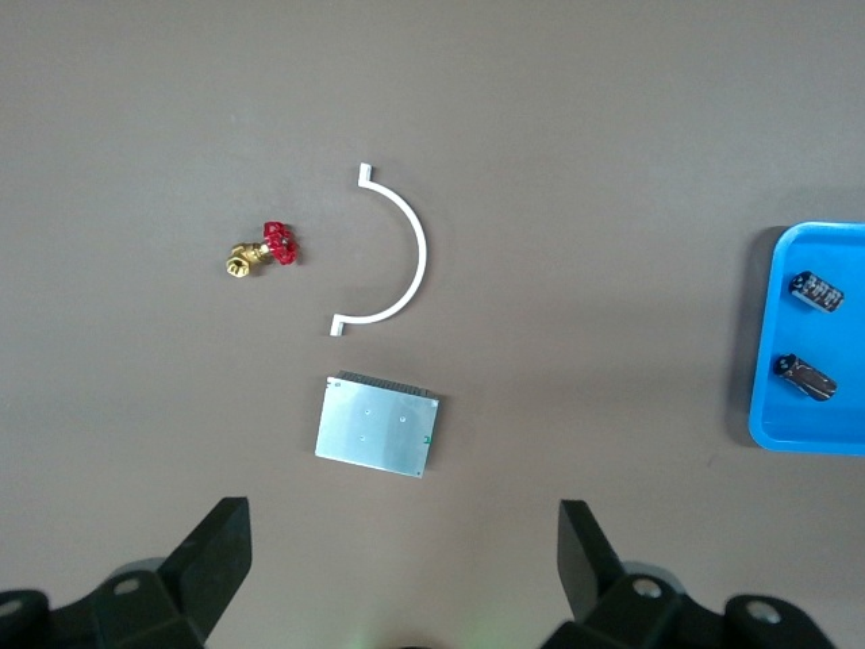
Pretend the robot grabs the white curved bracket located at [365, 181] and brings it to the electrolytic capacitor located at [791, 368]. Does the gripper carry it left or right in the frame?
Right

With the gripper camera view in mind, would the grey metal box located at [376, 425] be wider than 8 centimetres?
Yes

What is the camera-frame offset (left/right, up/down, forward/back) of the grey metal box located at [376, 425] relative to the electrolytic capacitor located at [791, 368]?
Left 47.6 centimetres; down 6.6 centimetres; forward 1.2 centimetres

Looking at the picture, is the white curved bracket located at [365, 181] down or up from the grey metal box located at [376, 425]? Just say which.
Up

